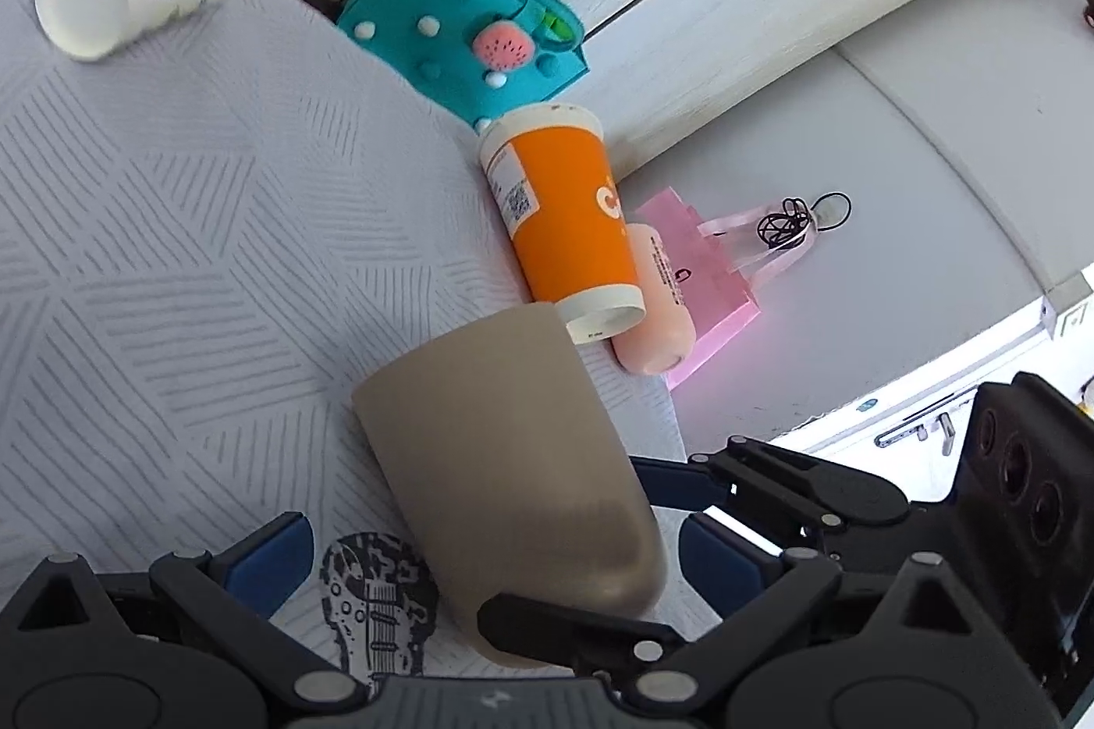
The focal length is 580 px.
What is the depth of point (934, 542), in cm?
15.3
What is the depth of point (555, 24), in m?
0.62
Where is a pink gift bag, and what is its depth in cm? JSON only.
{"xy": [720, 261], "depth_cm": 89.4}
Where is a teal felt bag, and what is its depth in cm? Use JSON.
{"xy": [482, 39], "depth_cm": 61.5}
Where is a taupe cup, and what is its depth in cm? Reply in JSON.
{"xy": [491, 433], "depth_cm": 15.9}
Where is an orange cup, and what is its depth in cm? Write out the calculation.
Position in the image: (543, 155)
Endpoints: (510, 235), (621, 208)
Apparent size = √((621 - 510)² + (235 - 208)²) = 114 px
True size ≈ 6.8 cm
Distance = focal length × true size / apparent size = 580 × 6.8 / 114 = 34.6 cm
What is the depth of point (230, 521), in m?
0.15
